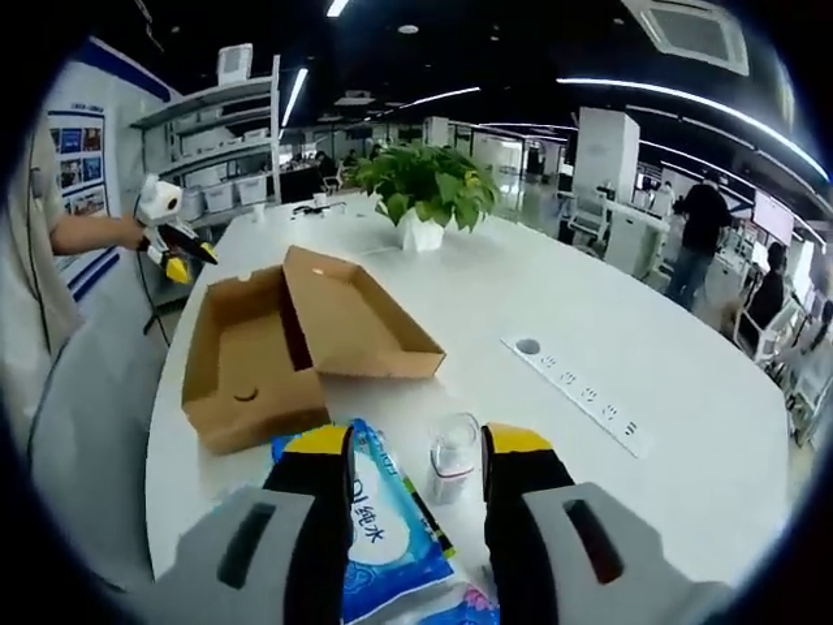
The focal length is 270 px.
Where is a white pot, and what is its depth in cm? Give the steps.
Location: (418, 235)
Opposite edges: (398, 224), (439, 246)
Span in pixels = sqrt((439 - 398)^2 + (246 - 224)^2) = 47 px
Actual span ≈ 13.1 cm
Distance from the camera = focal length * actual span / span in pixels = 270 * 13.1 / 47 = 75.3 cm
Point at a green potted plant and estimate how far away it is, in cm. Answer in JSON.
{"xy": [430, 188], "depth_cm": 60.8}
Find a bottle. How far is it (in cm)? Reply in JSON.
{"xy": [456, 448], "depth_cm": 15.5}
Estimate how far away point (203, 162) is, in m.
1.729
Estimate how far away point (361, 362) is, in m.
0.262
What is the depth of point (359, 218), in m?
1.093
